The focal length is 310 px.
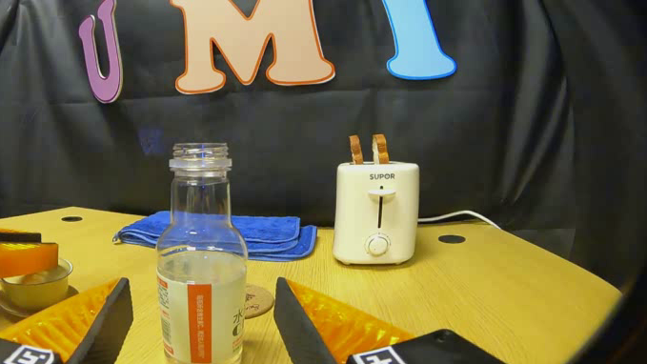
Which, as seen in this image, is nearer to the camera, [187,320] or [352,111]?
[187,320]

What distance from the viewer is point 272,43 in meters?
0.65

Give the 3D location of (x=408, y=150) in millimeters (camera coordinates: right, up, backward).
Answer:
(202, 76, -692)

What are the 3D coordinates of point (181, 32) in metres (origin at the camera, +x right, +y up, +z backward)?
(-0.336, 0.438, -0.630)

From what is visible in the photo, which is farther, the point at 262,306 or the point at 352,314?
the point at 262,306

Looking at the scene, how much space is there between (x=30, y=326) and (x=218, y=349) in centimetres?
13.4

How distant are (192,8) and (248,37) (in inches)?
7.66

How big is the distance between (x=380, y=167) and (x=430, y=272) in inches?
7.86

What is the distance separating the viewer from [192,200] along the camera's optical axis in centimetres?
16.4

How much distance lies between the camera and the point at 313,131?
2.246 ft

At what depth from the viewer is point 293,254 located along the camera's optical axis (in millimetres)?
506

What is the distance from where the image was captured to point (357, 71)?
2.185ft

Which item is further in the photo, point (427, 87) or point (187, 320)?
point (427, 87)

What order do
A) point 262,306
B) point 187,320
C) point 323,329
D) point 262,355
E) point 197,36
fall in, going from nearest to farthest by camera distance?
1. point 323,329
2. point 187,320
3. point 262,355
4. point 262,306
5. point 197,36

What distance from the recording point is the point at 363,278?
43.1 cm

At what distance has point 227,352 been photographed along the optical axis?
0.18 metres

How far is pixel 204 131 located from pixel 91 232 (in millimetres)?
382

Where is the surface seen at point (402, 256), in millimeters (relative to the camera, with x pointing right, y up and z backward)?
(132, -130, -460)

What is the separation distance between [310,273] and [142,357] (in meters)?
0.29

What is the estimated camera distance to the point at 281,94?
0.67m

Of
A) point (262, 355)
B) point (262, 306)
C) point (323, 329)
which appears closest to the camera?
point (323, 329)

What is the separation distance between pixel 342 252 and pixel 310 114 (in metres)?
0.36

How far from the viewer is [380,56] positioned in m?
0.66
